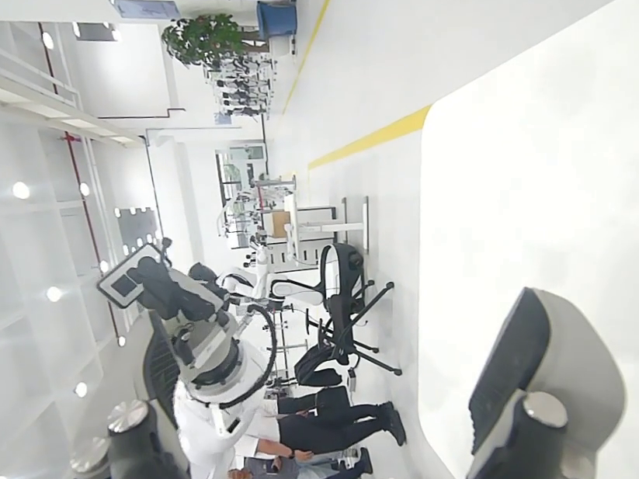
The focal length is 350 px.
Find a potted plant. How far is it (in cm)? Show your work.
Pixel: (203, 39)
Opposite edges: (170, 54), (239, 26)
Size in pixels = sqrt((239 - 170)^2 + (54 - 26)^2) = 74 px
True size: about 104.1 cm
Depth = focal length * true size / size in pixels = 350 * 104.1 / 74 = 492.4 cm
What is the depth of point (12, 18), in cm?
423.0
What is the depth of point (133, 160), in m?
6.609
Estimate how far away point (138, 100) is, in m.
6.318
